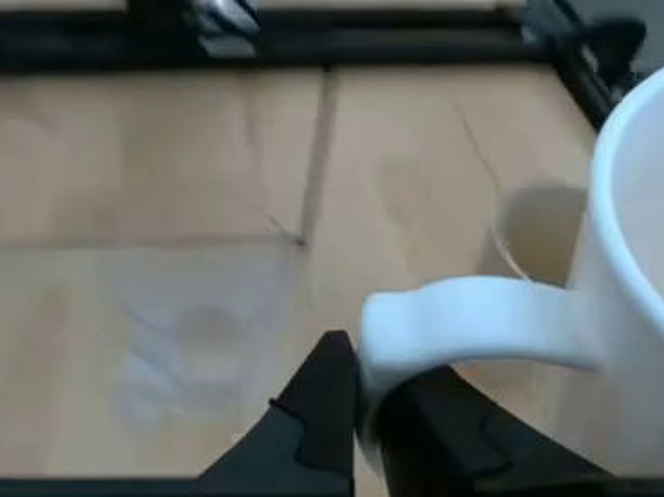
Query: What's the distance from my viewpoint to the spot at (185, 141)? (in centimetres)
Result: Approximately 43.0 centimetres.
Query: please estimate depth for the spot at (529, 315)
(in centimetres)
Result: I'd estimate 9.3 centimetres.
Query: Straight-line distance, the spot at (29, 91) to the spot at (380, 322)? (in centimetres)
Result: I get 44.4 centimetres.
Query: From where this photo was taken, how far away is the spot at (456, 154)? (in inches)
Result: I'd estimate 18.2 inches.
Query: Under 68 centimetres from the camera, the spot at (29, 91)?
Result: Yes
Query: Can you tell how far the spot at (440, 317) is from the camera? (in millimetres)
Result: Estimated at 90 millimetres.
